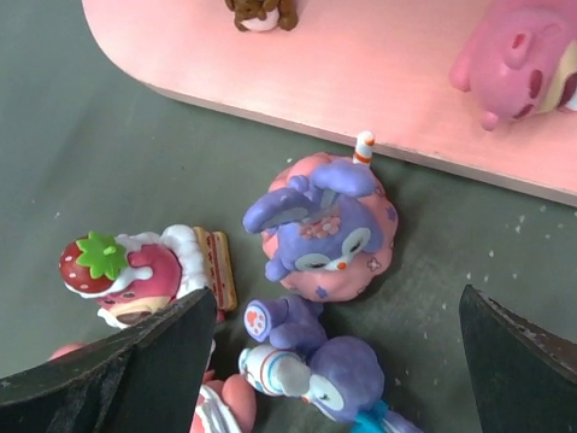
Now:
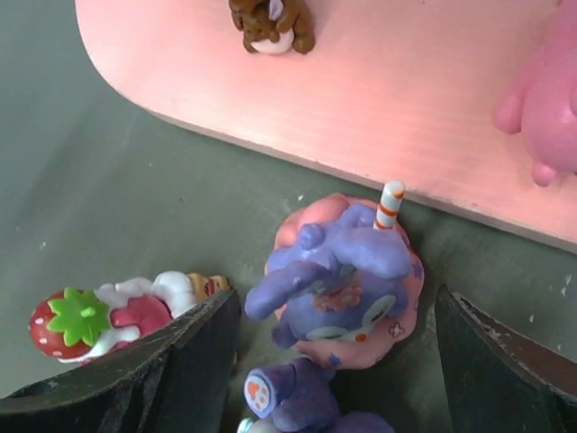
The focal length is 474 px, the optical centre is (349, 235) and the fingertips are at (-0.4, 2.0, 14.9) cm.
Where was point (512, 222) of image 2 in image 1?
[468, 166]
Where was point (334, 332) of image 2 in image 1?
[318, 260]
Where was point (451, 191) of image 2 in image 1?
[416, 142]
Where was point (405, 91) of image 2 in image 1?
[377, 58]
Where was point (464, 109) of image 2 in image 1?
[426, 72]
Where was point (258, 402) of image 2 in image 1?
[256, 327]
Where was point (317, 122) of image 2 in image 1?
[301, 89]
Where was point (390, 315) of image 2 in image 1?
[368, 251]
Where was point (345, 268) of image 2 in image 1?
[325, 200]
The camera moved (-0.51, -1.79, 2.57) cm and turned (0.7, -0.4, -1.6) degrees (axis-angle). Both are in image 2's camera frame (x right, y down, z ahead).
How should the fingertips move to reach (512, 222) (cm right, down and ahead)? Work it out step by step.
Same point in image 1: (468, 166)
Lens distortion: small
Corrected for the turn = (468, 166) rotated by (-0.7, 0.4, 1.6) degrees = (473, 175)
Parallax in y = 175 - 222 = -47 px
Pixels from centre = 175 - 235 = -60 px
Depth = (focal length * move down - pixels from centre * move ahead) / parallax = (474 * (-1.79) - (-60) * 2.57) / (-47) = (-848.46 - (-154.2)) / (-47) = -694.26 / (-47) = 14.8 cm
Right of the camera = (x - centre x) * depth / focal length = (512 - 349) * 14.8 / 474 = 5.1 cm
Down from the camera = (y - centre y) * depth / focal length = (222 - 235) * 14.8 / 474 = -0.4 cm
From the fingertips = (right, down, depth) - fingertips = (5.1, -0.4, 14.8) - (-0.4, 2.0, 14.9) = (5.5, -2.4, -0.1) cm
Between the fingers? no
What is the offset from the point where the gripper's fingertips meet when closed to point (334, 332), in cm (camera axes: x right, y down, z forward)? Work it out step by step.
Same point in image 1: (318, 260)
Lens distortion: small
Corrected for the turn = (318, 260) rotated by (-0.7, 0.4, 1.6) degrees = (321, 265)
Parallax in y = 265 - 332 = -67 px
Pixels from centre = 265 - 235 = 30 px
Depth = (focal length * move down - pixels from centre * move ahead) / parallax = (474 * (-1.79) - 30 * 2.57) / (-67) = (-848.46 - 77.1) / (-67) = -925.56 / (-67) = 13.8 cm
Right of the camera = (x - centre x) * depth / focal length = (334 - 349) * 13.8 / 474 = -0.4 cm
Down from the camera = (y - centre y) * depth / focal length = (332 - 235) * 13.8 / 474 = 2.8 cm
From the fingertips = (right, down, depth) - fingertips = (-0.4, 2.8, 13.8) - (-0.4, 2.0, 14.9) = (0.0, 0.8, -1.1) cm
Between the fingers? yes
